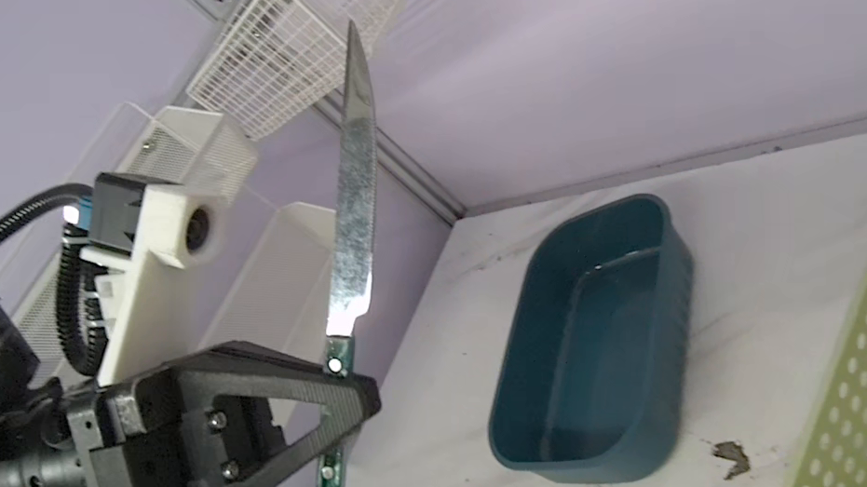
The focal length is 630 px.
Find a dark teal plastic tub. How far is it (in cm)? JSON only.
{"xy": [586, 411], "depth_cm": 57.3}
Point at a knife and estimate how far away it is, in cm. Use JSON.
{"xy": [350, 283], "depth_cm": 26.0}
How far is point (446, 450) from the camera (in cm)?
69.5
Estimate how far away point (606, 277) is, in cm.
64.2
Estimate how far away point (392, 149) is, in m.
0.924
